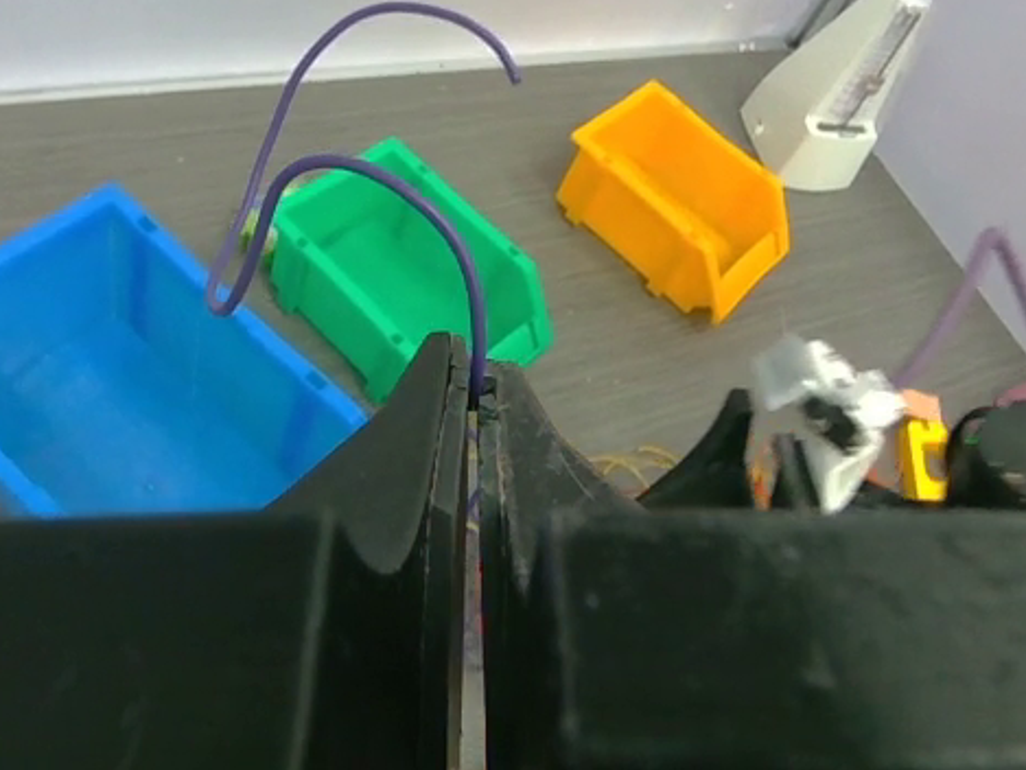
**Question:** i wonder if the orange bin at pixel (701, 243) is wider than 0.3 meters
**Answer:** no

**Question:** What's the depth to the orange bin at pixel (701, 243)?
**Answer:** 70.4 centimeters

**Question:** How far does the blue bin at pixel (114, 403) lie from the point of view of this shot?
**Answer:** 57.8 centimeters

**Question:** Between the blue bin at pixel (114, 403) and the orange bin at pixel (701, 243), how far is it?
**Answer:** 41.9 centimeters

